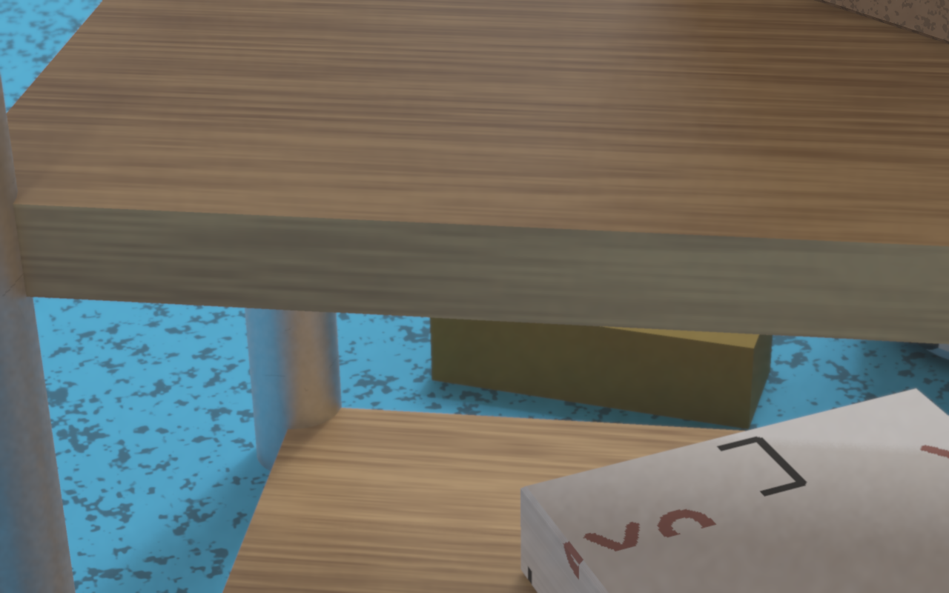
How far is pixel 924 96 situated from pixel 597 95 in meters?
0.04

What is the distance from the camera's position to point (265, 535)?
1.277 ft

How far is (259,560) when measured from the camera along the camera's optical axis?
38.2 centimetres

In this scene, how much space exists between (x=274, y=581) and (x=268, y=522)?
0.065 ft

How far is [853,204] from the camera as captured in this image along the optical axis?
0.22 m

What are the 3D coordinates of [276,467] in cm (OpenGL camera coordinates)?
(-4.2, -3.6, -41.0)

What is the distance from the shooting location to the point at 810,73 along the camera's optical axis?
0.840ft

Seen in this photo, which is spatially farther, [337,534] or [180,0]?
[337,534]

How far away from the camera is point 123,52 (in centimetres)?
26.7

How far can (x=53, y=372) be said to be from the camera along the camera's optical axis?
1.542 feet

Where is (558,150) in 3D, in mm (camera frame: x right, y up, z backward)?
(10, 18, -236)

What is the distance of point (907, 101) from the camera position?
0.812 ft

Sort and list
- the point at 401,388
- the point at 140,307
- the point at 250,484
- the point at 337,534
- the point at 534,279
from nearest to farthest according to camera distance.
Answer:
the point at 534,279 → the point at 337,534 → the point at 250,484 → the point at 401,388 → the point at 140,307

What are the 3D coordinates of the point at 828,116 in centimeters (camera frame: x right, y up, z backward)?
(4.4, 2.2, -24.4)

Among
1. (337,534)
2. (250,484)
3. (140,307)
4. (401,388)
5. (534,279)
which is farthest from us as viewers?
(140,307)

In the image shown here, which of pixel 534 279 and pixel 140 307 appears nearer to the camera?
pixel 534 279

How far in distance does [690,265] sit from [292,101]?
0.06m

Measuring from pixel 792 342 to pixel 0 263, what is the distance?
28.4 centimetres

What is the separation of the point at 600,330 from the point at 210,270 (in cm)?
22.4

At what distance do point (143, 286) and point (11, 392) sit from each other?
21mm

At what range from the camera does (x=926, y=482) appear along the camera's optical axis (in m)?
0.36

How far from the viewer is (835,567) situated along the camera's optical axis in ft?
1.12
